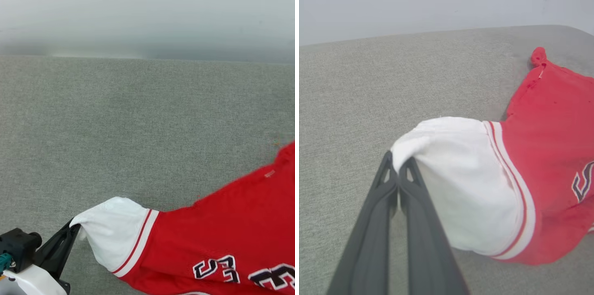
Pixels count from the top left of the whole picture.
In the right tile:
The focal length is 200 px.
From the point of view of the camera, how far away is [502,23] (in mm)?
726

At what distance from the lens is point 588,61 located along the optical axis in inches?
17.32

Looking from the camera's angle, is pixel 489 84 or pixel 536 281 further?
pixel 489 84

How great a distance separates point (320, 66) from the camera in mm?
284

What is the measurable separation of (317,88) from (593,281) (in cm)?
36.8

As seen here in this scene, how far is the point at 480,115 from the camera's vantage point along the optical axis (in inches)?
10.67

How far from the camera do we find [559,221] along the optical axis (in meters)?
0.212

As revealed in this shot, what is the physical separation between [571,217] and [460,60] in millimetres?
273

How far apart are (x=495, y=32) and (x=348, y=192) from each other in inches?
18.25

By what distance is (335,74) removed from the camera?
0.897ft

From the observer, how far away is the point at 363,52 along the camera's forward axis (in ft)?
1.083

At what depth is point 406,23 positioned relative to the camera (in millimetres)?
576

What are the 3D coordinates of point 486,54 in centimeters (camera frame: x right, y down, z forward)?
(7.3, -17.2, 38.0)

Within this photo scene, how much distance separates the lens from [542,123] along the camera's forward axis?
0.275 meters

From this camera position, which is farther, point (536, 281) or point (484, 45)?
point (484, 45)

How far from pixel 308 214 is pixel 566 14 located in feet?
3.475

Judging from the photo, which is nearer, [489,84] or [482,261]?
[482,261]

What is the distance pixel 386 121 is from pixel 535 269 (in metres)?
0.205

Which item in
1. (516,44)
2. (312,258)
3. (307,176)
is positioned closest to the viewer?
(312,258)

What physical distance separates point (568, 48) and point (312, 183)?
1.802ft

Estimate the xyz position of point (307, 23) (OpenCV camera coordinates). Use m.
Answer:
(-0.360, -0.329, 0.452)

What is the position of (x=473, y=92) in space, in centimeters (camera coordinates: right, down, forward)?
(3.9, -8.0, 29.8)

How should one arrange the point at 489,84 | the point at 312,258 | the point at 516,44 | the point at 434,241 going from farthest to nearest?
the point at 516,44, the point at 489,84, the point at 312,258, the point at 434,241
